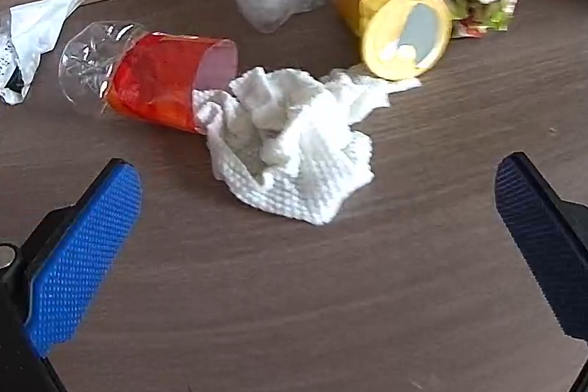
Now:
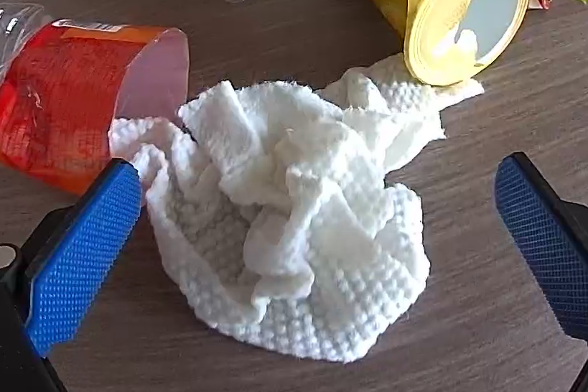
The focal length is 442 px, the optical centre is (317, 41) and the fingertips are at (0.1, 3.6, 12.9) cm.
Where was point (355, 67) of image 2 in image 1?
[338, 68]
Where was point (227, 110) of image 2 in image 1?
[258, 82]
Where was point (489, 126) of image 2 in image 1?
[421, 104]
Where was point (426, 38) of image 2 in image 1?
[376, 47]
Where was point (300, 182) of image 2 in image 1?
[293, 111]
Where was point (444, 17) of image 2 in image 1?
[386, 34]
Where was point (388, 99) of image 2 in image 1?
[353, 81]
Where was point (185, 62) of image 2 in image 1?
[235, 63]
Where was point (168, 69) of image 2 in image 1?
[224, 66]
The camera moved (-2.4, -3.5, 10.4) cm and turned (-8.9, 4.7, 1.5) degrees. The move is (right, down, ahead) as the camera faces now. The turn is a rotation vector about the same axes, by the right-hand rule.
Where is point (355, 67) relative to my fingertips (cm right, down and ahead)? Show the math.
In image 1: (338, 68)
Lens distortion: small
Without the rotation = (338, 68) rotated by (8.9, -4.7, -1.5) degrees = (301, -1)
Parallax in y = -1 - 67 = -68 px
Pixels from centre = -1 - 41 = -42 px
Depth = (focal length × move down - pixels from centre × move ahead) / parallax = (442 × (-3.5) - (-42) × 10.4) / (-68) = (-1547 - (-436.8)) / (-68) = -1110.2 / (-68) = 16.3 cm
Right of the camera = (x - centre x) × depth / focal length = (355 - 317) × 16.3 / 442 = 1.4 cm
Down from the camera = (y - centre y) × depth / focal length = (67 - 41) × 16.3 / 442 = 1.0 cm
Offset = (right, down, depth) - fingertips = (1.4, 1.0, 16.3) - (0.1, 3.6, 12.9) = (1.3, -2.6, 3.4) cm
Between the fingers? no
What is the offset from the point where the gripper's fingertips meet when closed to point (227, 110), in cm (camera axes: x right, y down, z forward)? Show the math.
In image 1: (258, 82)
Lens distortion: small
Without the rotation = (258, 82) rotated by (8.9, -4.7, -1.5) degrees = (221, 15)
Parallax in y = 15 - 110 = -95 px
Pixels from centre = 15 - 41 = -26 px
Depth = (focal length × move down - pixels from centre × move ahead) / parallax = (442 × (-3.5) - (-26) × 10.4) / (-95) = (-1547 - (-270.4)) / (-95) = -1276.6 / (-95) = 13.4 cm
Right of the camera = (x - centre x) × depth / focal length = (227 - 317) × 13.4 / 442 = -2.7 cm
Down from the camera = (y - centre y) × depth / focal length = (110 - 41) × 13.4 / 442 = 2.1 cm
Offset = (right, down, depth) - fingertips = (-2.7, 2.1, 13.4) - (0.1, 3.6, 12.9) = (-2.8, -1.5, 0.5) cm
Between the fingers? maybe
